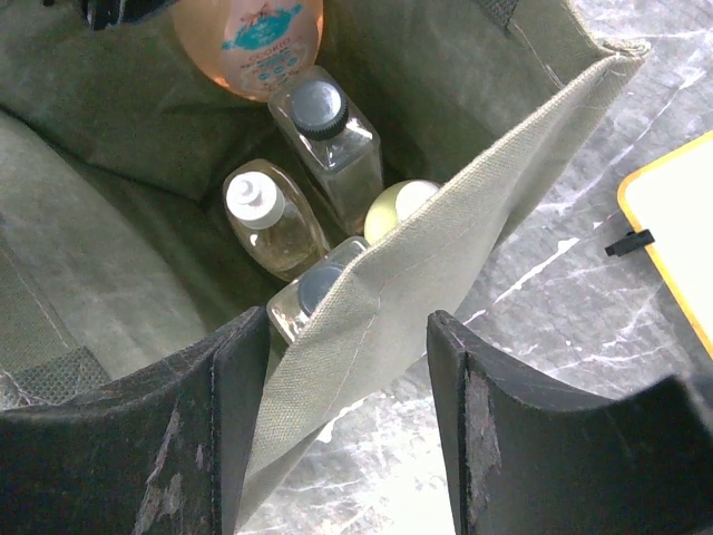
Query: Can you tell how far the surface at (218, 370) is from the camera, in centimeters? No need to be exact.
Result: It's about 9 cm away.
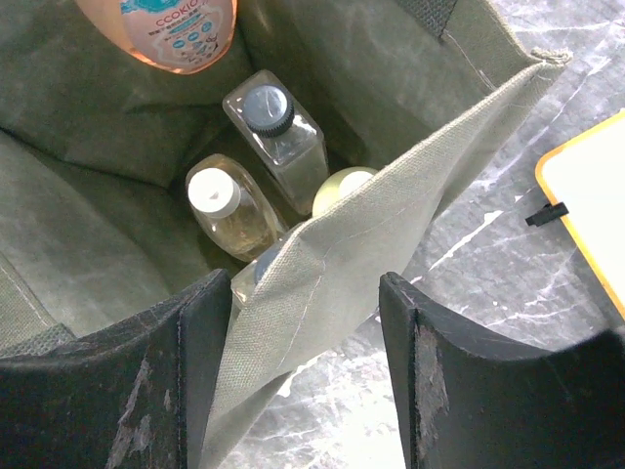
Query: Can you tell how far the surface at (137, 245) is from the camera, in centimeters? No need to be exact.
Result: It's about 28 cm away.
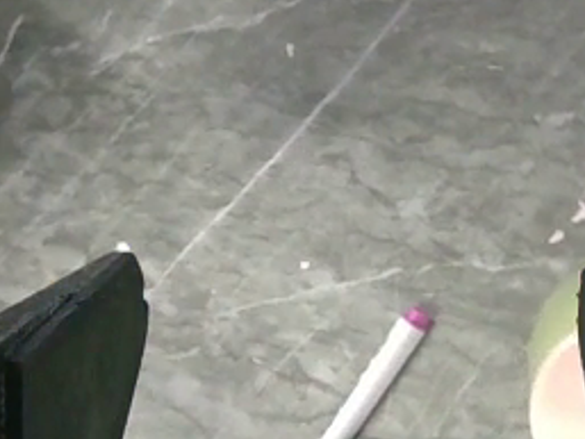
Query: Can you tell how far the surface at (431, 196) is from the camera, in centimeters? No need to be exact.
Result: It's about 41 cm away.
